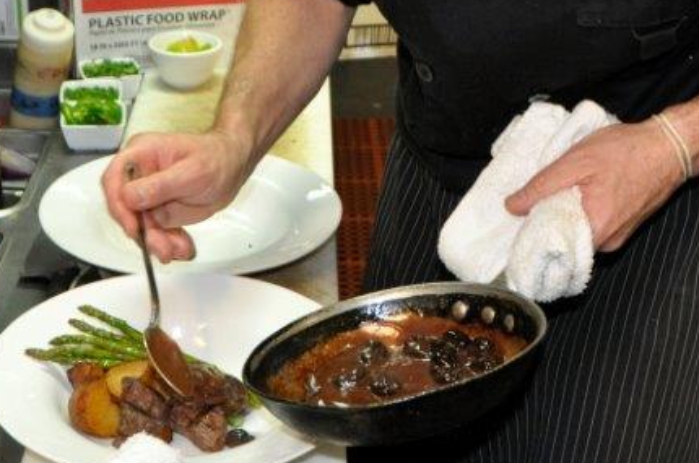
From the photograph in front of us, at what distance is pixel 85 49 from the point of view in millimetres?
2598

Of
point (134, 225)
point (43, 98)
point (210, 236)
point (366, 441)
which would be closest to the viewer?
point (366, 441)

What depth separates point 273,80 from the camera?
1860 millimetres

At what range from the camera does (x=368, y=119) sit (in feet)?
13.8

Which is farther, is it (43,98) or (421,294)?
(43,98)

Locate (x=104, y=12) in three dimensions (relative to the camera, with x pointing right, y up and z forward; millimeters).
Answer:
(-485, 437, 2576)

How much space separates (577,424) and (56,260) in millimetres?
825

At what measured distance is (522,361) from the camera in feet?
4.63

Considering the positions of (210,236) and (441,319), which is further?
(210,236)

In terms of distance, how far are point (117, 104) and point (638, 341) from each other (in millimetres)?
1157

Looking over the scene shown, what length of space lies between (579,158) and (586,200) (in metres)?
0.06

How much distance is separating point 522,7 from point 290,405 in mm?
543

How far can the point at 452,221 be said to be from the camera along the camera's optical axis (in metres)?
1.55

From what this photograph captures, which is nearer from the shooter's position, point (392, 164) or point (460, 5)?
point (460, 5)

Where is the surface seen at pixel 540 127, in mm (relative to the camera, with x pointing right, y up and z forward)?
(234, 127, 1560)

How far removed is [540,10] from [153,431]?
66 cm

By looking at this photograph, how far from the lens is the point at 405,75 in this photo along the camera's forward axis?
1.89m

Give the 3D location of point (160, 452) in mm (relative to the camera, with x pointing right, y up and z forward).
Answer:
(-180, -211, 1248)

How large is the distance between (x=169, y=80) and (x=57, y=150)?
0.84 ft

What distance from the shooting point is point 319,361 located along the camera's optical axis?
150 centimetres

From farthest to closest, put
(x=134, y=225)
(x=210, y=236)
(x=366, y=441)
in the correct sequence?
(x=210, y=236)
(x=134, y=225)
(x=366, y=441)

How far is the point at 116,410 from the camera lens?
4.90 feet

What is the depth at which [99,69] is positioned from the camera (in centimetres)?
252
